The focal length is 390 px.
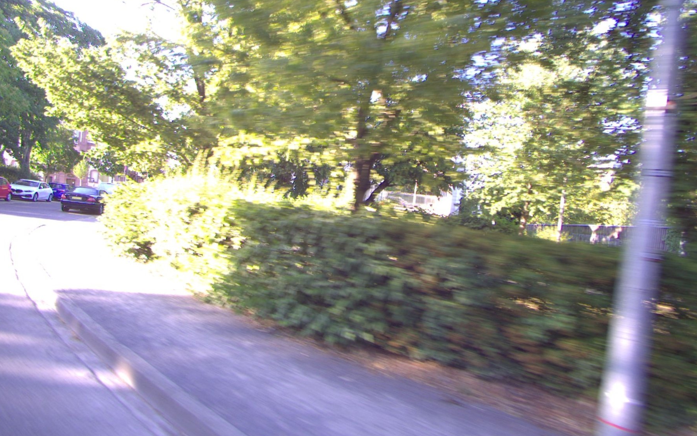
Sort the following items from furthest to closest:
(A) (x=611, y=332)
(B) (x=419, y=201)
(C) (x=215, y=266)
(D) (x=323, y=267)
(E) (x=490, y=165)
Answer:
(B) (x=419, y=201) → (E) (x=490, y=165) → (C) (x=215, y=266) → (D) (x=323, y=267) → (A) (x=611, y=332)

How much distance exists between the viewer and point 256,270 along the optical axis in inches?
207

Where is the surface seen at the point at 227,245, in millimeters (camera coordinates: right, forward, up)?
(-1795, 5682, -395)

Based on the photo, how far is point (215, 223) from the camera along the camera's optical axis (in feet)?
19.0

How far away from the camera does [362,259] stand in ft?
12.6

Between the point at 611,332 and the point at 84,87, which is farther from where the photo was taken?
the point at 84,87

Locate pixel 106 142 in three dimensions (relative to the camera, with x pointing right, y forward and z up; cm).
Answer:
(-577, 913, 172)

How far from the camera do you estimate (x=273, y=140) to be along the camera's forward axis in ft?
15.1

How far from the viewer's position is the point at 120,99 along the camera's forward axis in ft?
28.1

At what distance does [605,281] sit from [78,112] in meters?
9.71

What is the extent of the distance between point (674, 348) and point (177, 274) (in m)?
6.36

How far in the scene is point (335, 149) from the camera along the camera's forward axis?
5.92 meters

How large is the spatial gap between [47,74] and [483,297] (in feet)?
28.2

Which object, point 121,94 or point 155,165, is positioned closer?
point 121,94

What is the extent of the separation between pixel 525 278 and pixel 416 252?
96cm

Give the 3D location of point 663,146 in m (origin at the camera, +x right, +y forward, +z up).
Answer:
(2.15, 2.68, 0.47)

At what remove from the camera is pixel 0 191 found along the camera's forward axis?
73.6 feet

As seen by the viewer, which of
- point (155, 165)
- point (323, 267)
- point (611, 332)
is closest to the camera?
point (611, 332)

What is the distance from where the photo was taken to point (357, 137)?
520cm

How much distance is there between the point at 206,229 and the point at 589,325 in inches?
193

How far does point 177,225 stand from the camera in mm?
5975

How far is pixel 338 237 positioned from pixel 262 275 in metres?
1.57

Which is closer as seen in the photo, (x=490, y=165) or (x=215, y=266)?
(x=215, y=266)
